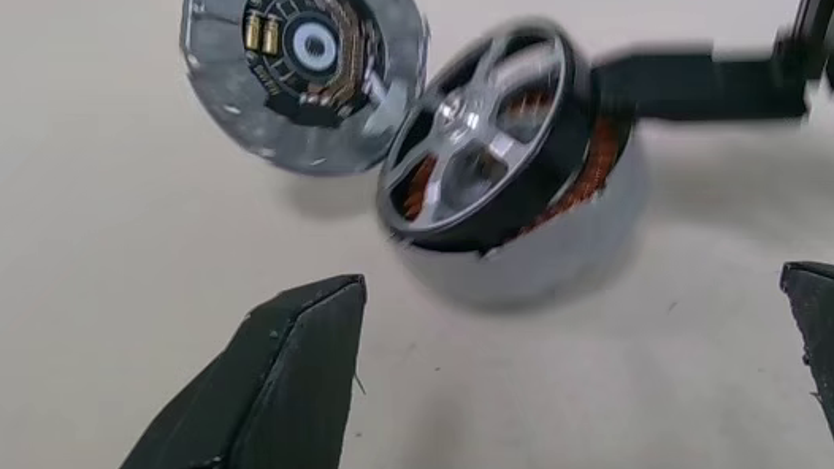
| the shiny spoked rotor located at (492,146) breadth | 2.8 inches. |
